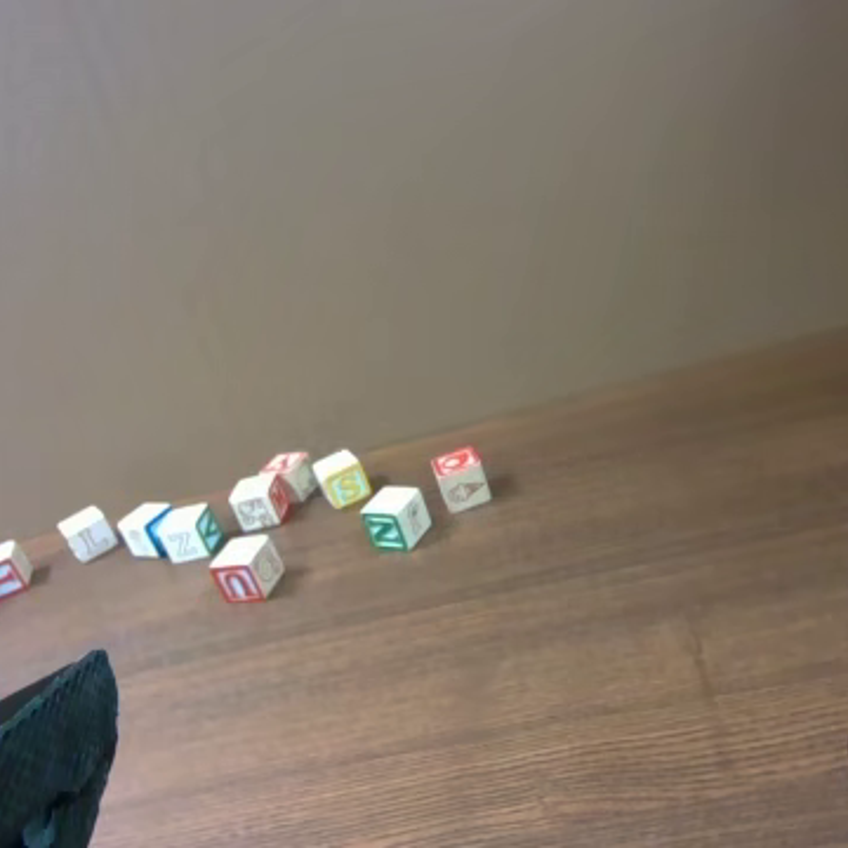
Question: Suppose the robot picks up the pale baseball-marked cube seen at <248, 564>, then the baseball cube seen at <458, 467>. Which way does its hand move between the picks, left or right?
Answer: right

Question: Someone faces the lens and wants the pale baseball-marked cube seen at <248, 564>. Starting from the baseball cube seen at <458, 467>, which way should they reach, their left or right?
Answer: right

